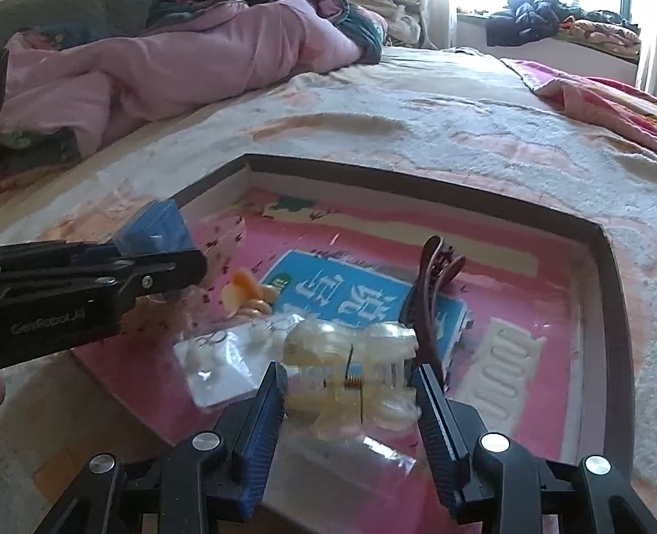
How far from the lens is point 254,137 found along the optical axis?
47.5 cm

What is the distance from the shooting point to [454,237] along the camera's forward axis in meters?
0.25

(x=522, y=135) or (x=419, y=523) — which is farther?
(x=522, y=135)

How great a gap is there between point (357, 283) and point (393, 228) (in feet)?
0.22

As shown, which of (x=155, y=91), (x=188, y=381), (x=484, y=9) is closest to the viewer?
(x=188, y=381)

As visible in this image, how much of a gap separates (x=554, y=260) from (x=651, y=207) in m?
0.23

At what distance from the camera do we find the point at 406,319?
7.24 inches

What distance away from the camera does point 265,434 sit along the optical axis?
8.7cm

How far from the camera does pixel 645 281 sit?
0.647 feet

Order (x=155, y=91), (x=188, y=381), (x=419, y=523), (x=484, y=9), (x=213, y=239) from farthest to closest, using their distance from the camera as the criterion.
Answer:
(x=484, y=9) → (x=155, y=91) → (x=213, y=239) → (x=188, y=381) → (x=419, y=523)

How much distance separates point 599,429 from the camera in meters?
0.11

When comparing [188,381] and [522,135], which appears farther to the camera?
[522,135]

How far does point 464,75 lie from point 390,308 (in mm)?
908

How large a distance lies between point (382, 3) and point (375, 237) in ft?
7.40

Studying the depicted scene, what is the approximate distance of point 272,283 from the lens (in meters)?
0.22

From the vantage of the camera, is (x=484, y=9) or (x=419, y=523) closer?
(x=419, y=523)

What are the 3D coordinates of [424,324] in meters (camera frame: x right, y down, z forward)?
(0.047, 0.028, 0.170)

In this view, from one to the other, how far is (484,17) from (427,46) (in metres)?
0.58

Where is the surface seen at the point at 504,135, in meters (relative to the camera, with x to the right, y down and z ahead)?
(0.232, -0.179, 0.419)

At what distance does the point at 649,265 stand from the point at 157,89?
808 millimetres

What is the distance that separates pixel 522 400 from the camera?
0.350ft

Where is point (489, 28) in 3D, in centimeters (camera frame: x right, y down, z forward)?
(111.0, -172.5, 196.3)

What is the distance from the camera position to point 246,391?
0.426 ft
